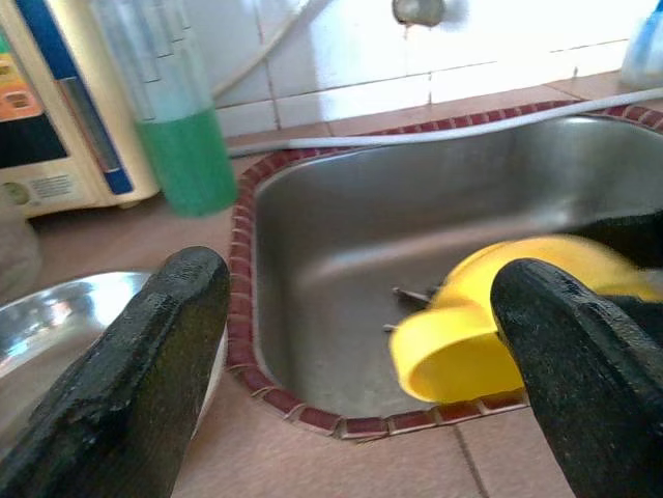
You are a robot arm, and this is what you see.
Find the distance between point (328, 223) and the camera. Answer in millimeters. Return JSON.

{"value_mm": 467}

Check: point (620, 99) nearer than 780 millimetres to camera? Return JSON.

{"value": true}

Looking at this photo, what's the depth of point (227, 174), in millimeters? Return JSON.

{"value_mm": 351}

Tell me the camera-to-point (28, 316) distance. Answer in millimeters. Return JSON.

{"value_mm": 231}

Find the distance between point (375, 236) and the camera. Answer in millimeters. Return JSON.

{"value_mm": 492}

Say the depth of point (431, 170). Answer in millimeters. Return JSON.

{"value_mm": 461}

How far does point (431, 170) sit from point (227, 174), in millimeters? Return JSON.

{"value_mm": 228}

